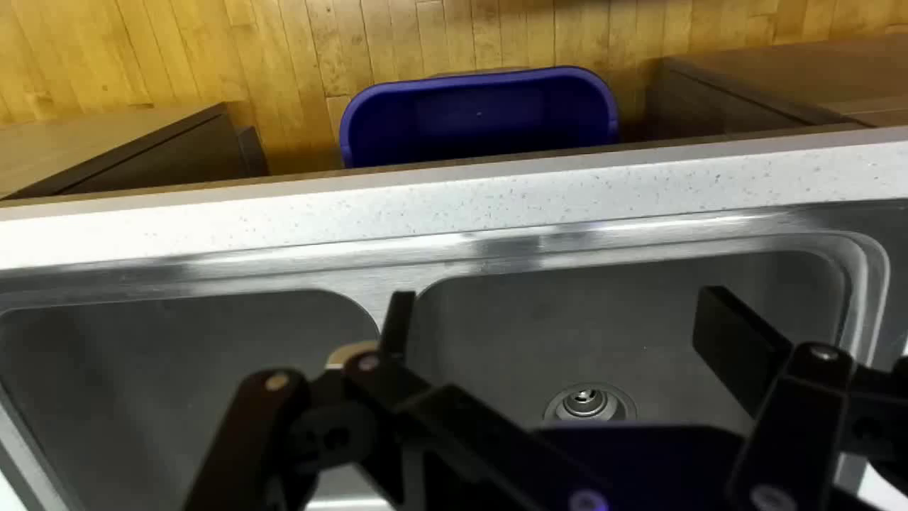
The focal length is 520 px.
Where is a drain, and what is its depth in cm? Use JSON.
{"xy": [587, 402], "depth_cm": 62.6}
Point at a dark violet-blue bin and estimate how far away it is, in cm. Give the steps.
Location: (467, 79)
Endpoints: (339, 127), (615, 102)
Span in pixels = √((615 − 339)² + (127 − 102)²) = 277 px
Physical span ≈ 37.8 cm
Distance = focal length × physical span / span in pixels = 520 × 37.8 / 277 = 71.0 cm
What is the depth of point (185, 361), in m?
0.59
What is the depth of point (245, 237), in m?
0.40
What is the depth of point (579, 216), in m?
0.38
